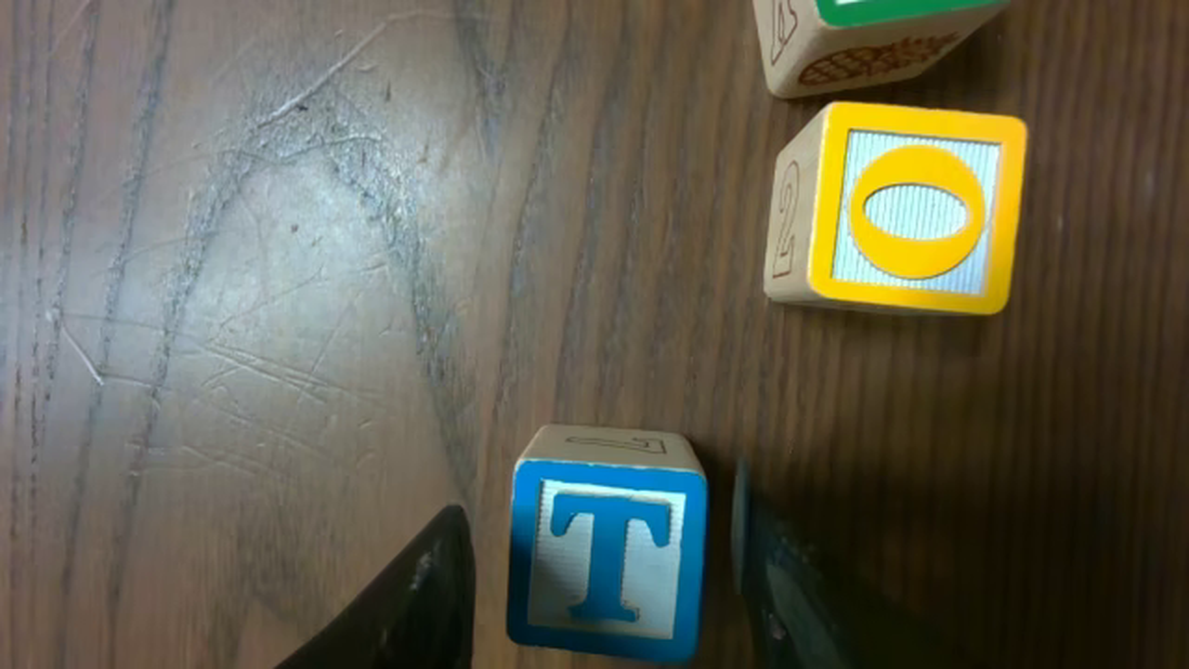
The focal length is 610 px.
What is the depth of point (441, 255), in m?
0.123
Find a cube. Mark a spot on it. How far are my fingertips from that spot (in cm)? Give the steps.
Where the fingertips would meet: pixel (587, 552), depth ≈ 9.5 cm
Cube: pixel (608, 484), depth ≈ 8.7 cm
Ahead = object depth - fingertip depth = 8.7 - 9.5 = -0.8 cm
Right of the fingertips ≈ 0.3 cm
Down from the fingertips ≈ -1.3 cm
Distance = sqrt(ahead^2 + right^2 + down^2) = sqrt((-0.8)^2 + 0.3^2 + (-1.3)^2) = 1.6 cm
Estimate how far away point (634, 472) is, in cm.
8.7
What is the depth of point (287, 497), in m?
0.126
